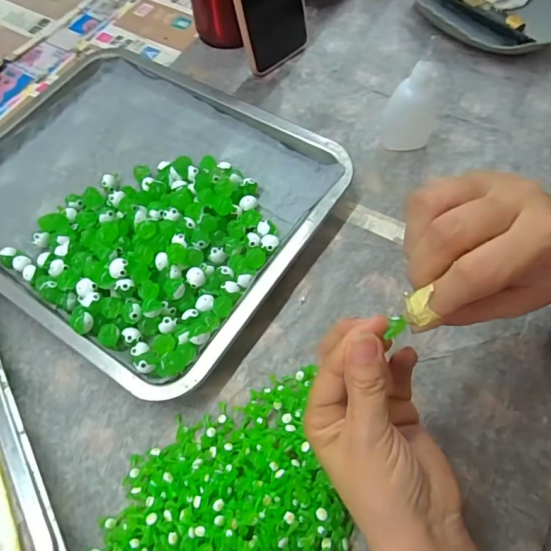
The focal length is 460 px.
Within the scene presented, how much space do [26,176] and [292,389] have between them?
315 millimetres

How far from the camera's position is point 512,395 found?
31.3 cm

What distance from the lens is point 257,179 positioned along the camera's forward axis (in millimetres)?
407

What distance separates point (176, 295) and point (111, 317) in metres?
0.05

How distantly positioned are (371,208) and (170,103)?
0.740 feet

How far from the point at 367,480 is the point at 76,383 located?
0.22m

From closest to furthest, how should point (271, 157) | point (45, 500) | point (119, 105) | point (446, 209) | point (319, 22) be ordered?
1. point (446, 209)
2. point (45, 500)
3. point (271, 157)
4. point (119, 105)
5. point (319, 22)

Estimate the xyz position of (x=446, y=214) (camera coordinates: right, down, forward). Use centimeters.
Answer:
(7.4, -2.6, 20.2)

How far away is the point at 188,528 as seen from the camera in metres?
0.27

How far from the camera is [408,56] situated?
479mm

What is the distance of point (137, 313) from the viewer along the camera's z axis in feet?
1.08

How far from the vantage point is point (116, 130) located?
44.5 centimetres

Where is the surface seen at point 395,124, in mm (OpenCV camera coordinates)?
(112, -140, 433)

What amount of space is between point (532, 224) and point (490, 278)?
0.03 meters

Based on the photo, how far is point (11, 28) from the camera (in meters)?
0.53

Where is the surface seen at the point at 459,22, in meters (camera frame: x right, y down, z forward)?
(0.190, -0.261, 0.485)

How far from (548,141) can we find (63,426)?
0.46 m

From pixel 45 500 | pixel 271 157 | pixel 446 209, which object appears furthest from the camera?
pixel 271 157

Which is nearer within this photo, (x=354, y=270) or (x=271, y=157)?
(x=354, y=270)

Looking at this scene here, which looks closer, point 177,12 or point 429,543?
point 429,543

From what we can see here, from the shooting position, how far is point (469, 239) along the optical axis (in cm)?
19.7

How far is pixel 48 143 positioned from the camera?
436 millimetres

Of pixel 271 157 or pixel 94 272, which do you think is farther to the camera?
pixel 271 157
